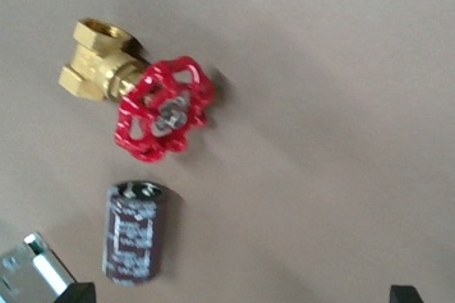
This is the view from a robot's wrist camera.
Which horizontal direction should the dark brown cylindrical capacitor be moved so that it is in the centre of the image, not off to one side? Right
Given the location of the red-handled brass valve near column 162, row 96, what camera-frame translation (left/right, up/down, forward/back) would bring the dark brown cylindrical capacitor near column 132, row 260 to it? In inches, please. 0.9 in right, 3.1 in up, 1.5 in back
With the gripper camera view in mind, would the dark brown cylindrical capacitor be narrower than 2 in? Yes
